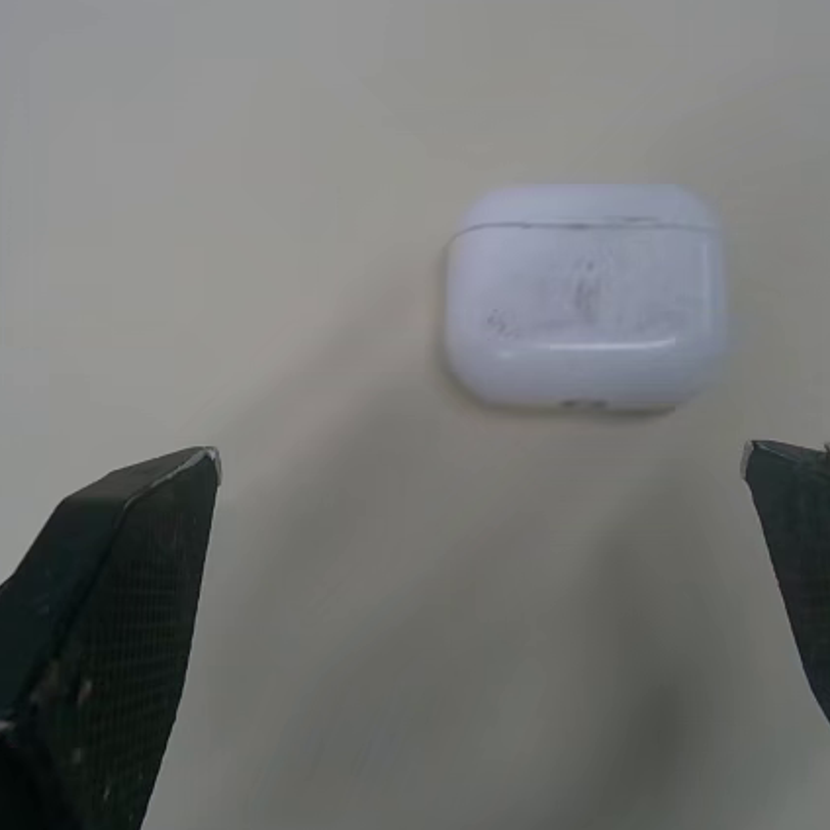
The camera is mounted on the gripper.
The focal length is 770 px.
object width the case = 5 centimetres
